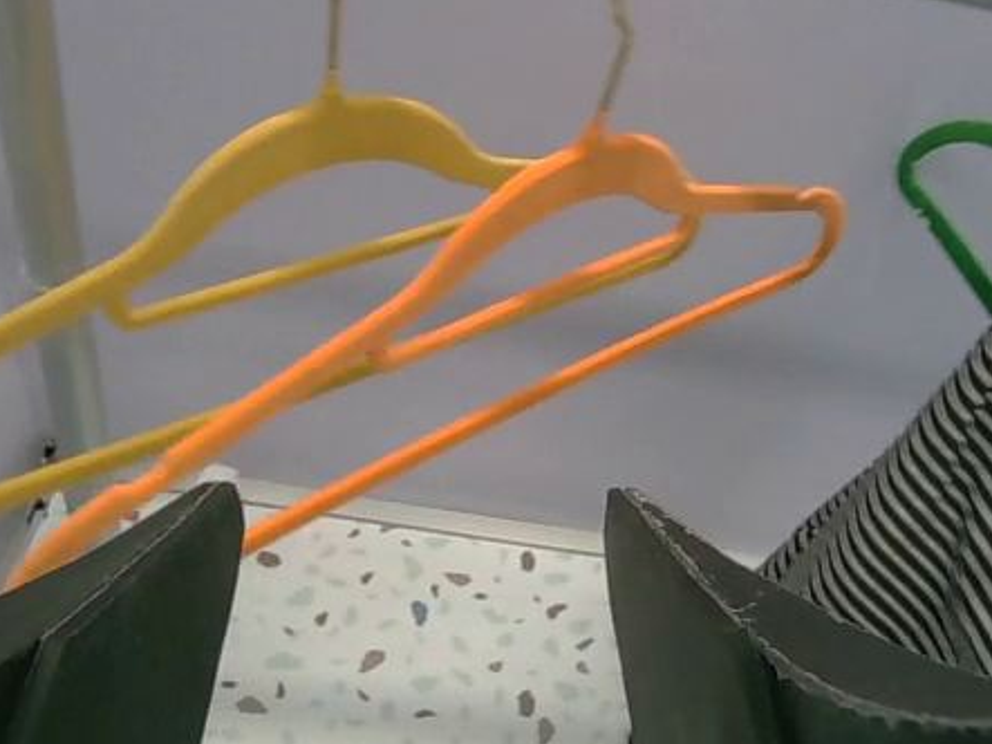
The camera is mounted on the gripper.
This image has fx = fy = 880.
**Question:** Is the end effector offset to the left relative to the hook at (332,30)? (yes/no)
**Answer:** No

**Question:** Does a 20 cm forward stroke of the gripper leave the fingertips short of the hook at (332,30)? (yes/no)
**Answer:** Yes

